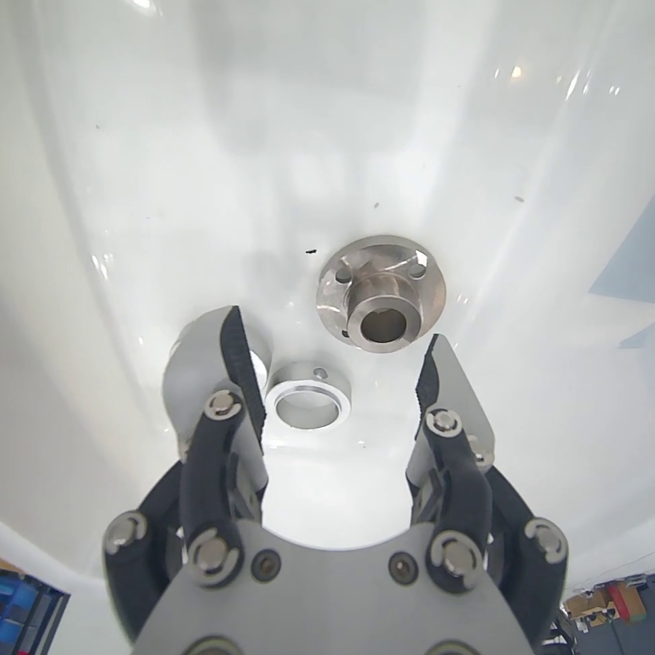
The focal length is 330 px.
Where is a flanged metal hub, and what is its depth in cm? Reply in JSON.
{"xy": [381, 293], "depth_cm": 12.3}
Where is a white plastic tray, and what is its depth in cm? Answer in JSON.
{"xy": [116, 182], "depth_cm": 11.6}
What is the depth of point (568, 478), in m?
0.278
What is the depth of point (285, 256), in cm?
13.6
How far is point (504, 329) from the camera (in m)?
0.161
